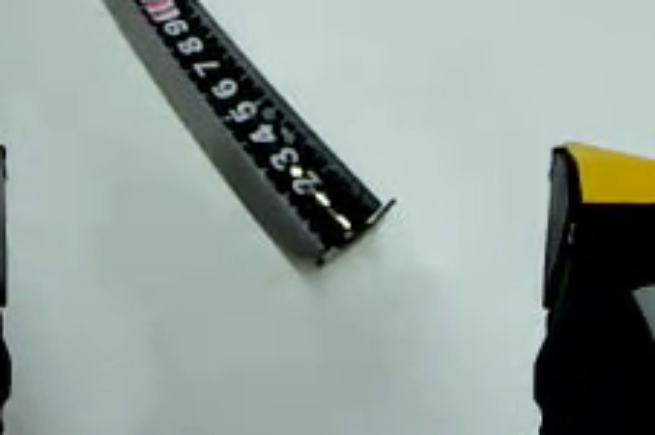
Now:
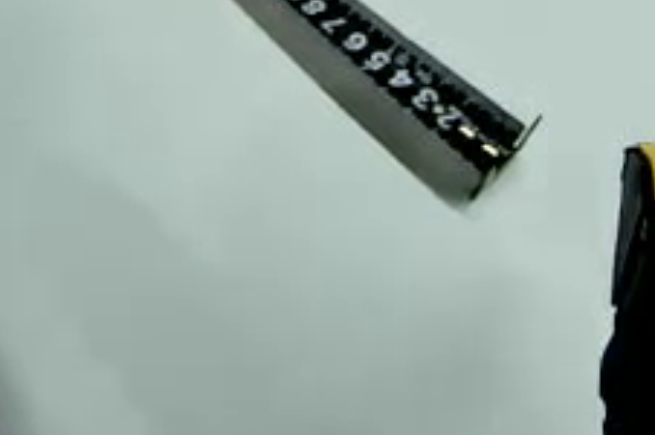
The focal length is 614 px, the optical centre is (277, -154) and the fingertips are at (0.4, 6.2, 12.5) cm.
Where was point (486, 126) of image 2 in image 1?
[342, 197]
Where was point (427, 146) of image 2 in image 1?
[278, 210]
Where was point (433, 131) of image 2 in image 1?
[284, 197]
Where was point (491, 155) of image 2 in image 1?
[343, 227]
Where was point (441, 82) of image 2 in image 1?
[304, 143]
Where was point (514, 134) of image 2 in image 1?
[369, 210]
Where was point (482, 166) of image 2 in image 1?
[327, 241]
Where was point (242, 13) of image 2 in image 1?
[126, 45]
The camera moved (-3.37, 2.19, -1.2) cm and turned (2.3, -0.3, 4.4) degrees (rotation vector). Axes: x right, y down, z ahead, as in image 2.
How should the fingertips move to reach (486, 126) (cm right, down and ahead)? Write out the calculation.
Match in image 1: (342, 197)
Lens distortion: too large to triangulate
Depth ≈ 15.9 cm
Right of the camera ≈ 6.1 cm
Down from the camera ≈ 8.2 cm
Offset = (right, down, depth) - fingertips = (6.1, 8.2, 15.9) - (0.4, 6.2, 12.5) = (5.7, 2.0, 3.4) cm
Between the fingers? no
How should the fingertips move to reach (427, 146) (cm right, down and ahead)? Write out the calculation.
Match in image 1: (278, 210)
Lens distortion: too large to triangulate
Depth ≈ 16.4 cm
Right of the camera ≈ 4.5 cm
Down from the camera ≈ 8.9 cm
Offset = (right, down, depth) - fingertips = (4.5, 8.9, 16.4) - (0.4, 6.2, 12.5) = (4.1, 2.7, 3.9) cm
Between the fingers? no
